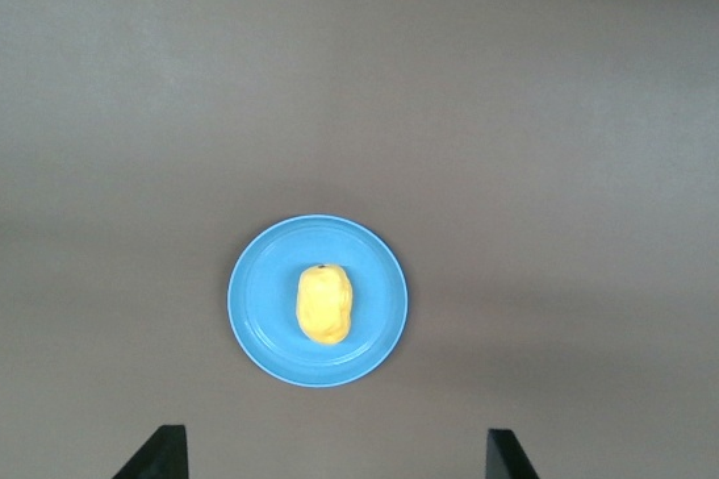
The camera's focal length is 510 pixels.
fingertips to the yellow potato under 0.26 m?
no
So if I just push forward from here, do I pass within 0.04 m of the light-blue plate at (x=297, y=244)?
no
How deep is the light-blue plate relative to the fingertips, in the gripper's pointing direction?
0.411 m
